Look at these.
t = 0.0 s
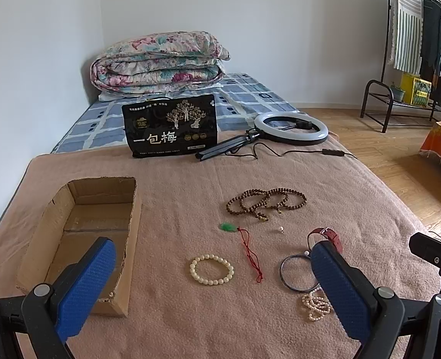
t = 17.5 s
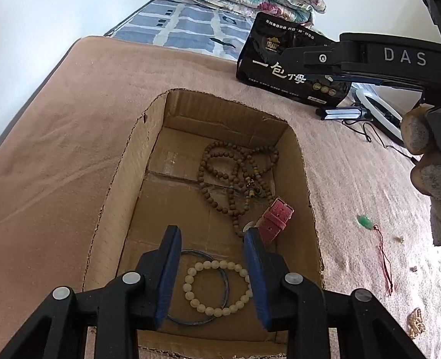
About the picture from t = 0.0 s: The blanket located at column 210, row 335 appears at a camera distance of 256mm.
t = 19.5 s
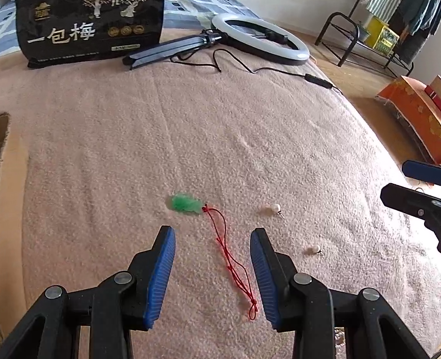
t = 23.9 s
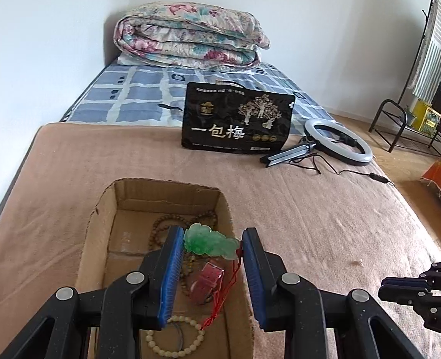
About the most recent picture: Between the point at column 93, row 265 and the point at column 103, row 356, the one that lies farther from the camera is the point at column 93, row 265.
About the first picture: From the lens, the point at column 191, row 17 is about 1357mm away.
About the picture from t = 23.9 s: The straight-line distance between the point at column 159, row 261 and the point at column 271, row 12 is 1719mm.
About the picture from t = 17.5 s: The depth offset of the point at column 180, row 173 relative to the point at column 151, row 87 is -88mm.
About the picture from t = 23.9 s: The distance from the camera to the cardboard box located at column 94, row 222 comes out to 262mm.
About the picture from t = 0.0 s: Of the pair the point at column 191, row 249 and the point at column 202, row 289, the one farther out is the point at column 191, row 249.
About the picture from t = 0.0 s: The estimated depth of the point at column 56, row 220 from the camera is 365mm.
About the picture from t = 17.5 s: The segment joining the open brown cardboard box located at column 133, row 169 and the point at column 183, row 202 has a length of 61mm.
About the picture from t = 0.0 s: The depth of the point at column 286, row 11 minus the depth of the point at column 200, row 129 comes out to 842mm.
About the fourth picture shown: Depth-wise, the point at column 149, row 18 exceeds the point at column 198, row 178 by 364mm.
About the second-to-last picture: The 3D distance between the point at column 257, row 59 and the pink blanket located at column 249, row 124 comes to 206mm.
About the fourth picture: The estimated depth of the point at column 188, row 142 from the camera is 508mm.
